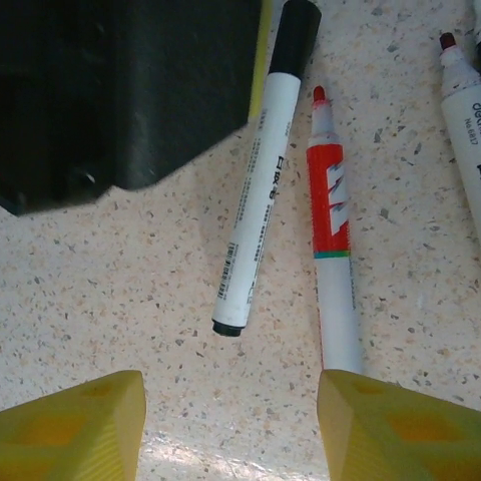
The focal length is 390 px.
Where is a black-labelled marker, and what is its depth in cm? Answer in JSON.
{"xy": [300, 15], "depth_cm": 16.0}
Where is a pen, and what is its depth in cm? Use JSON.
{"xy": [325, 154], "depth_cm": 15.7}
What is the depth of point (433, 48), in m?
0.153
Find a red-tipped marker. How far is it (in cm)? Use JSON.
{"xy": [447, 40], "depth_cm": 14.3}
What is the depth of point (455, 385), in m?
0.148
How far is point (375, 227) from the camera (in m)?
0.160
